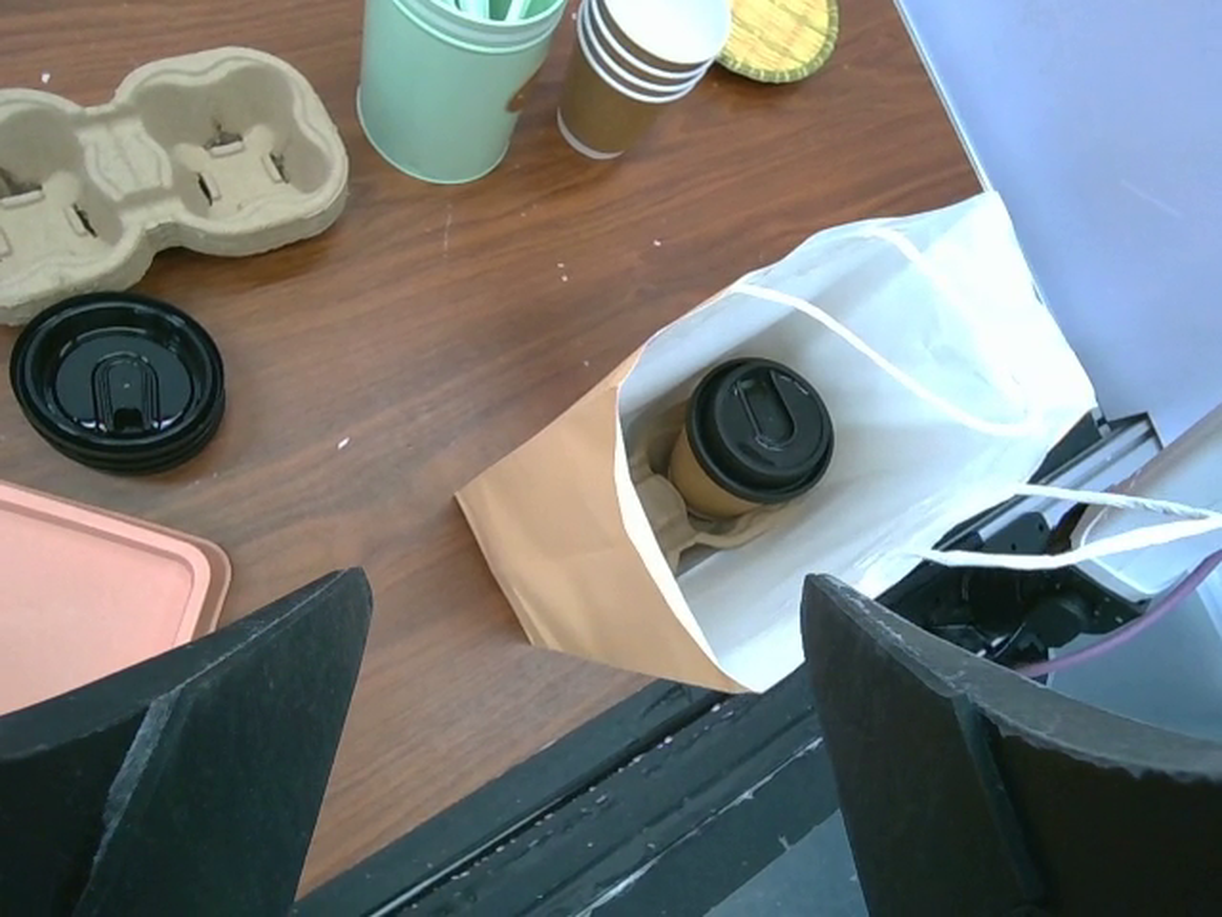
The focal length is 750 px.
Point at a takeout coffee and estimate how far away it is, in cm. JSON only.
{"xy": [755, 436], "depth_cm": 41.5}
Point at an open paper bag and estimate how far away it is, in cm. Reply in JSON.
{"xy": [575, 554], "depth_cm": 32.9}
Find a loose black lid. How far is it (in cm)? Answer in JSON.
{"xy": [121, 379], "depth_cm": 38.1}
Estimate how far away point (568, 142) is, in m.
0.558
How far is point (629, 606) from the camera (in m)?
0.295
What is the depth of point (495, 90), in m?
0.430
